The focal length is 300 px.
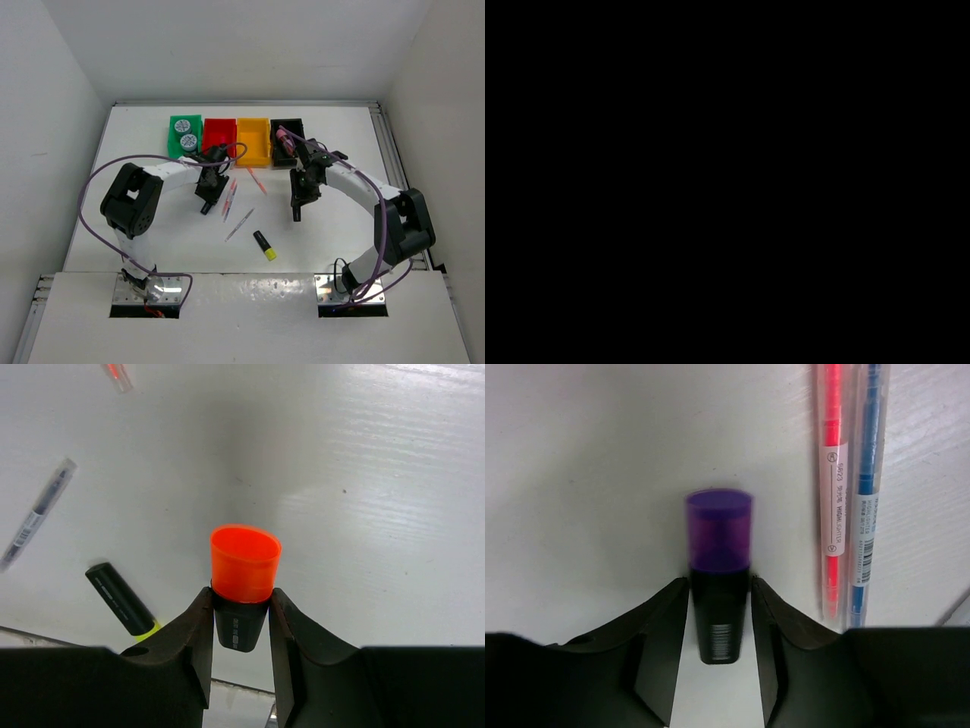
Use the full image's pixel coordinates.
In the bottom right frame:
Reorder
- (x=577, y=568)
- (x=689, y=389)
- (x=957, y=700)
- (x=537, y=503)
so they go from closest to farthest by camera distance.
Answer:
(x=957, y=700), (x=689, y=389), (x=537, y=503), (x=577, y=568)

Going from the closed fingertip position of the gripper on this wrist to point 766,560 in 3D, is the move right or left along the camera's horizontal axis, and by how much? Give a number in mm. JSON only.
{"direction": "right", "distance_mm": 24}

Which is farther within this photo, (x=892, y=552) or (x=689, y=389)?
(x=892, y=552)

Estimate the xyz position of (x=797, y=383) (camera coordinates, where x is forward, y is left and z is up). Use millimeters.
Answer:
(100, -23, 55)

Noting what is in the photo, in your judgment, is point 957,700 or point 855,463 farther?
point 855,463

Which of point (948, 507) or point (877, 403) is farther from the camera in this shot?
point (948, 507)

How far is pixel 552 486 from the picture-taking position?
0.121m

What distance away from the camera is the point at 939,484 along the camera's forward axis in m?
0.120

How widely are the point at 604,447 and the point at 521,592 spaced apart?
97mm

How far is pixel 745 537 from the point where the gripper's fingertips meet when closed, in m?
0.036

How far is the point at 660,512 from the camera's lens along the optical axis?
12.8 cm

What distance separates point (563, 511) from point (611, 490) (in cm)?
2.5

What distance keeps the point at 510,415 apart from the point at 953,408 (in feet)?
0.516

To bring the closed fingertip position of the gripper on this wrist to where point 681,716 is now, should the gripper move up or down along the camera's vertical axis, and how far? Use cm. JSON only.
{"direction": "down", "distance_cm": 11.3}

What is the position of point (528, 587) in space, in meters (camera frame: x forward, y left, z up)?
(0.152, 0.104, -0.021)

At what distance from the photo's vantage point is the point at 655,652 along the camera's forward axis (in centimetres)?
8.7

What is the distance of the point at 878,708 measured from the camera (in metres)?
0.029

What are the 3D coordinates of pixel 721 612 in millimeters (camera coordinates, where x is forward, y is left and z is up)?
(140, 4, -31)

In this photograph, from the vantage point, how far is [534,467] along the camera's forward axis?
11.6cm

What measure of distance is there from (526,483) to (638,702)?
101 mm

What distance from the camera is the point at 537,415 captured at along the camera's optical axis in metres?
0.105

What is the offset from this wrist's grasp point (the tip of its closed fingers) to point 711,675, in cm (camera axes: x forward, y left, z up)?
(4.8, 0.5, -6.8)

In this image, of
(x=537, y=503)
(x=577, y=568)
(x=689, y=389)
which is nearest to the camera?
(x=689, y=389)

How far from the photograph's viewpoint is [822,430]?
0.349 feet

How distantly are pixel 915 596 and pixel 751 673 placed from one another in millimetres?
109

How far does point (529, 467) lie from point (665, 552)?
0.064 metres

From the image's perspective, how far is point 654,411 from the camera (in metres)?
0.105
